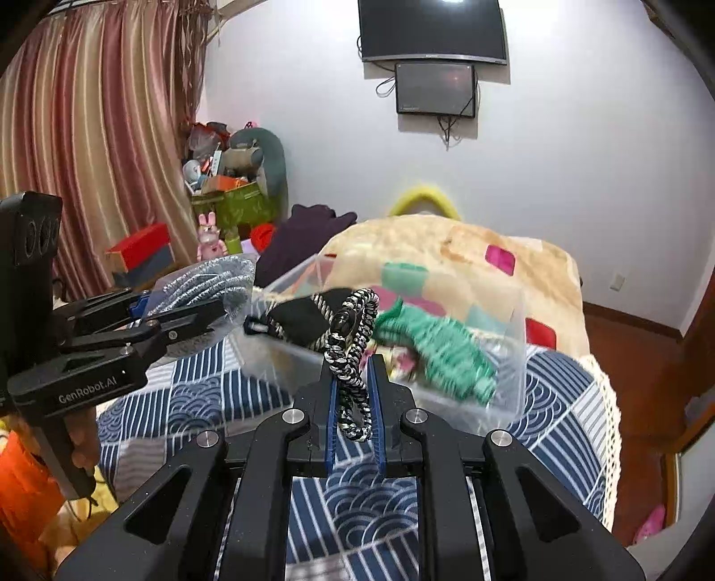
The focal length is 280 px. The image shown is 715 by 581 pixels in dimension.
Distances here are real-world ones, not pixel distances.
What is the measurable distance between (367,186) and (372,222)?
802mm

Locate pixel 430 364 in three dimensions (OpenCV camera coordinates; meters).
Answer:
(0.051, 0.043, 0.167)

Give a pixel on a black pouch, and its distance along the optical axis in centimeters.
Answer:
(299, 317), 21.2 centimeters

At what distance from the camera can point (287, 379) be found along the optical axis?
23.5 centimetres

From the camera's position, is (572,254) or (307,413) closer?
(307,413)

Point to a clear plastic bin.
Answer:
[514,358]

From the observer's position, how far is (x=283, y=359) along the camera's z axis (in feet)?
0.706

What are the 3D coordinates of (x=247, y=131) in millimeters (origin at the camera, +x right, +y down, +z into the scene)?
(-671, -1089, 1492)

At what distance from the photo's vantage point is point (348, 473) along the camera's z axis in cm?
18.1

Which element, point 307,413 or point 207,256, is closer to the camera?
point 307,413

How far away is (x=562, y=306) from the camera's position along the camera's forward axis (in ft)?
1.687

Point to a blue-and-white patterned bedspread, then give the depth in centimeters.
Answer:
(358, 505), 15.8 centimeters

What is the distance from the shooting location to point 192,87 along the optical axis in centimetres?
133.7

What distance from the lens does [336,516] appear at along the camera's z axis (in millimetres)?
151

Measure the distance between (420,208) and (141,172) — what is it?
5.649 feet

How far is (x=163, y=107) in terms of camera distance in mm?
1169

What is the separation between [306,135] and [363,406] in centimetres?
170.9

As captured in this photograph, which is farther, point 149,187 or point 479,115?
point 149,187

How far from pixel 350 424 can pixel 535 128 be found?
1482mm

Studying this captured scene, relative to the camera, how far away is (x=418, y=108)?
1.074m
